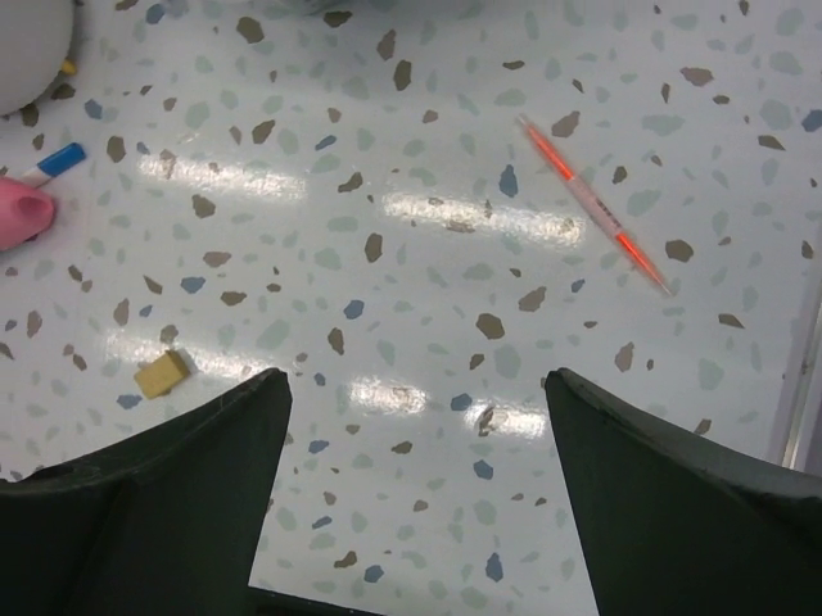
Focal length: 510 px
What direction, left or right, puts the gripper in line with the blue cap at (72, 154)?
Left.
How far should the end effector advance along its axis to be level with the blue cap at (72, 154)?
23.8 cm.
